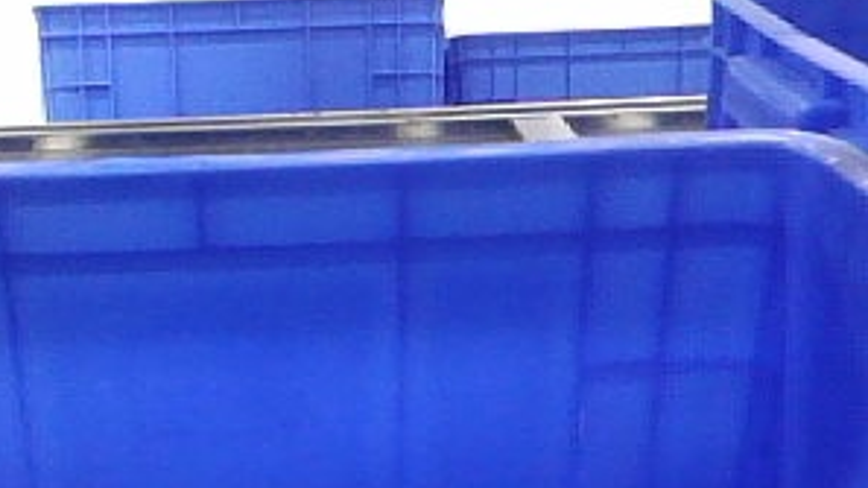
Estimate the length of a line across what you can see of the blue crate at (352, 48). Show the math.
True size ≈ 42.5 cm
Edge pixels: (41, 64), (441, 48)
Size in the image = √((441 − 41)² + (64 − 48)²) = 400 px
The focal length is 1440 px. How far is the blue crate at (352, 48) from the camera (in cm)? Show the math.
Distance = focal length × true size ÷ size in the image = 1440 × 42.5 ÷ 400 = 153.0 cm
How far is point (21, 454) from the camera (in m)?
0.53
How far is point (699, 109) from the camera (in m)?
1.16
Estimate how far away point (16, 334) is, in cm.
51.2
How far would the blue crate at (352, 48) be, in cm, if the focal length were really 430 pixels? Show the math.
Distance = focal length × true size ÷ size in the image = 430 × 42.5 ÷ 400 = 45.7 cm
